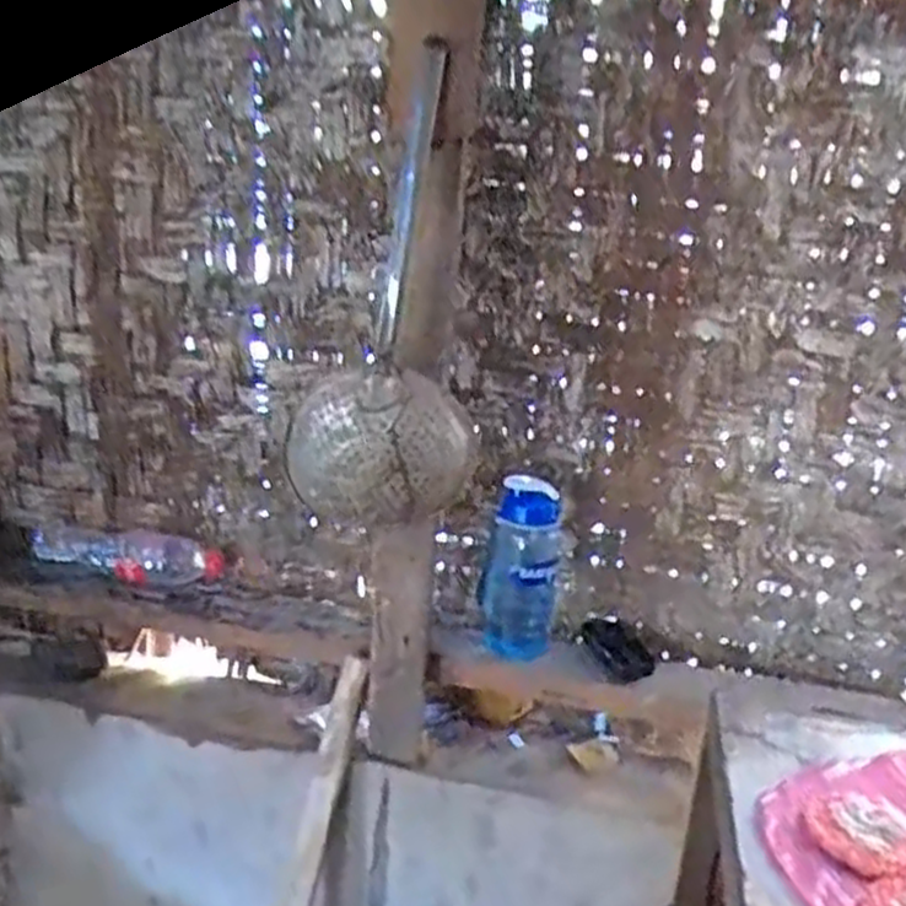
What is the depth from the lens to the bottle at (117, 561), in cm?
120.1
